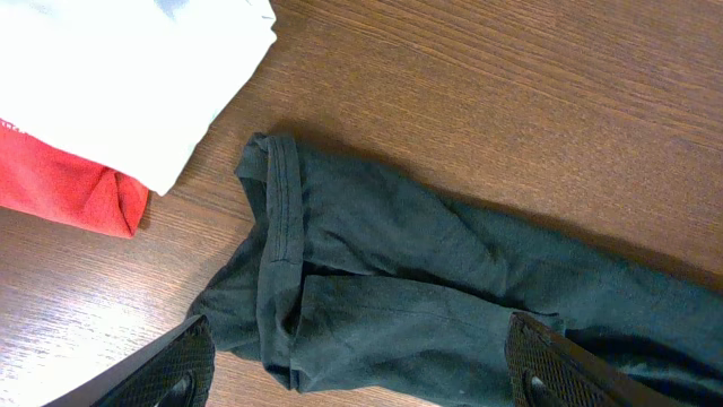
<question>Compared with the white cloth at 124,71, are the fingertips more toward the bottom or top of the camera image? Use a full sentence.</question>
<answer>The fingertips are closer to the bottom edge than the white cloth at 124,71.</answer>
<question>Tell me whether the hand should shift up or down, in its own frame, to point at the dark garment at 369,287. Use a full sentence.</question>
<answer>In the end effector's frame, pointing straight at the dark garment at 369,287 requires the gripper to move down.</answer>
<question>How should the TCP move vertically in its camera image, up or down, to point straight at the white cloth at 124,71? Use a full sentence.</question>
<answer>To aim directly at the white cloth at 124,71, the end effector must shift, in its own camera frame, up.</answer>
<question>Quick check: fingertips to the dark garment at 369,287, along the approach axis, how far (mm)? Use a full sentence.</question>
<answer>Counting only the direction the gripper points, the dark garment at 369,287 is ahead of the jaw tips by 142 millimetres.</answer>
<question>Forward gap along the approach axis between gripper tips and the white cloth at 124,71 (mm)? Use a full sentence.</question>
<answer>The remaining forward travel before the fingers are even with the white cloth at 124,71 is 161 millimetres.</answer>
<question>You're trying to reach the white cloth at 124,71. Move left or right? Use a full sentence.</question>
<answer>To grasp the white cloth at 124,71, the jaws have to slide left.</answer>
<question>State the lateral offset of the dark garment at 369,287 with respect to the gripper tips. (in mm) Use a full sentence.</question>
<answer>The lateral offset of the dark garment at 369,287 from the gripper fingertips is 6 millimetres right.</answer>
